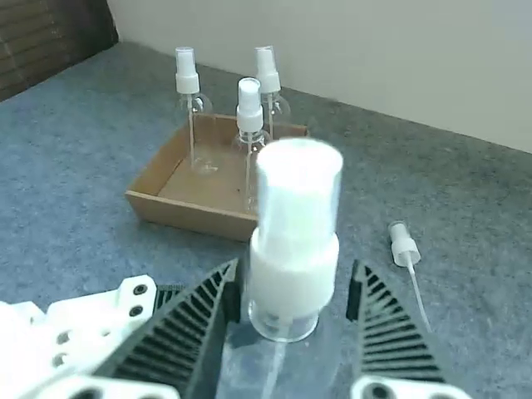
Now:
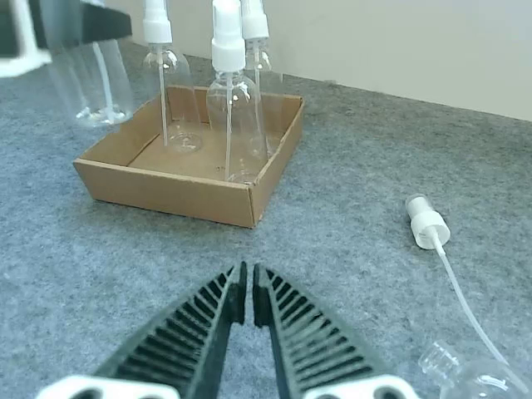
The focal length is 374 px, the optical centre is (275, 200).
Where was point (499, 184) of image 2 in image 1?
[466, 208]
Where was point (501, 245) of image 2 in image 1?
[460, 264]
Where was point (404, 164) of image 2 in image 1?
[391, 187]
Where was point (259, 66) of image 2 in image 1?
[272, 112]
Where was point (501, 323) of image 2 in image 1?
[451, 327]
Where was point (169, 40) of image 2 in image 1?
[198, 90]
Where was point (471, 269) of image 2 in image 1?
[435, 284]
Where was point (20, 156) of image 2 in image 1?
[70, 176]
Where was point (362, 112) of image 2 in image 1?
[358, 133]
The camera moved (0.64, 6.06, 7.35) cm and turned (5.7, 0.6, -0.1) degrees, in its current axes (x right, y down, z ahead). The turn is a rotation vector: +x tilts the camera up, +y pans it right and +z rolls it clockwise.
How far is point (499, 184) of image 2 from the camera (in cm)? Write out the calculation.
In image 1: (466, 208)
Lens distortion: small
Without the rotation = (466, 208) rotated by (-5.7, -0.6, 0.1) degrees = (462, 246)
Shift in y = 246 - 184 = 62 px
Pixels from centre = 246 - 200 = 46 px
Depth = (focal length × move down - pixels from centre × move ahead) / shift = (374 × 6.06 - 46 × 7.35) / 62 = (2266.44 - 338.1) / 62 = 1928.34 / 62 = 31.1 cm
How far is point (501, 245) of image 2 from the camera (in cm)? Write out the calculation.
In image 1: (460, 264)
Lens distortion: small
Without the rotation = (460, 264) rotated by (-5.7, -0.6, 0.1) degrees = (459, 303)
Shift in y = 303 - 245 = 58 px
Pixels from centre = 303 - 200 = 103 px
Depth = (focal length × move down - pixels from centre × move ahead) / shift = (374 × 6.06 - 103 × 7.35) / 58 = (2266.44 - 757.05) / 58 = 1509.39 / 58 = 26.0 cm
